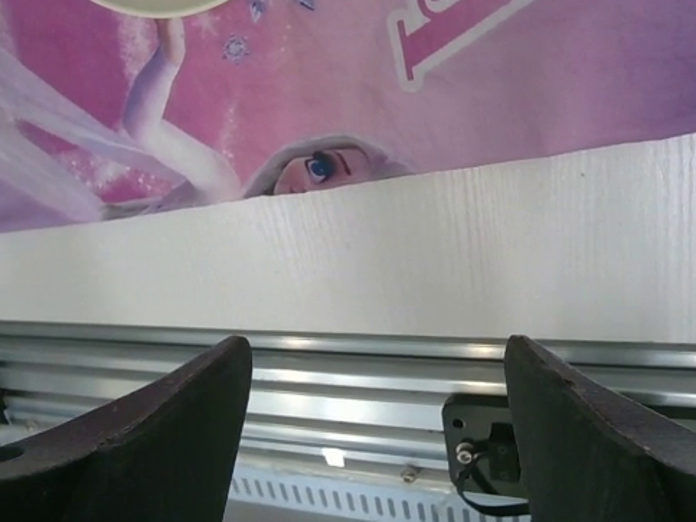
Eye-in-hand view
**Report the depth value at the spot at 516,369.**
13.2 centimeters.

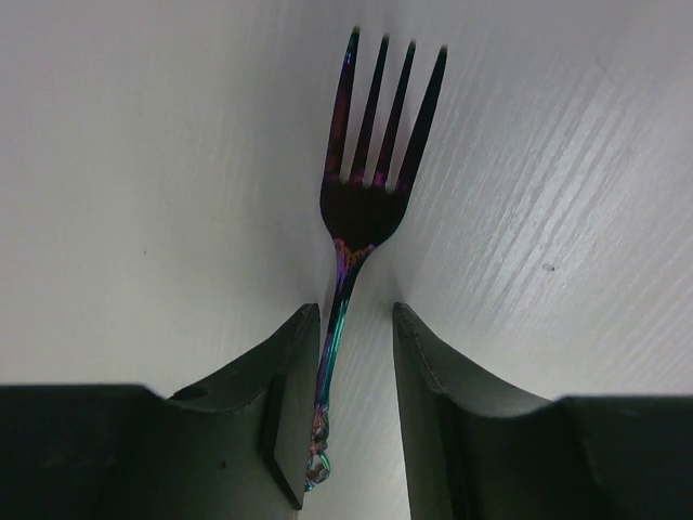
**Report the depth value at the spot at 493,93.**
10.9 centimeters.

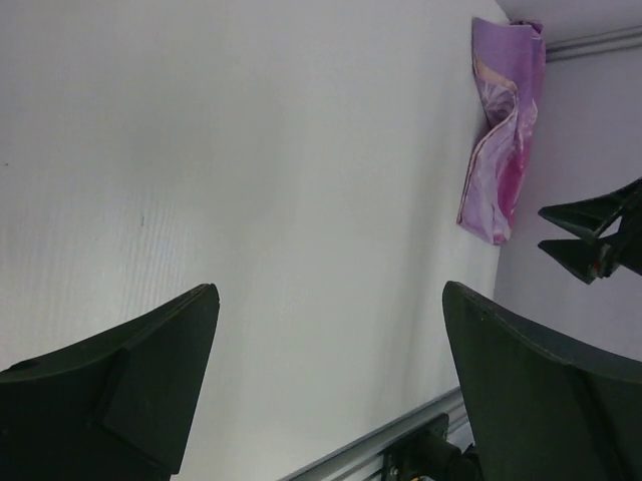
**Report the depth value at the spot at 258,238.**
36.3 centimeters.

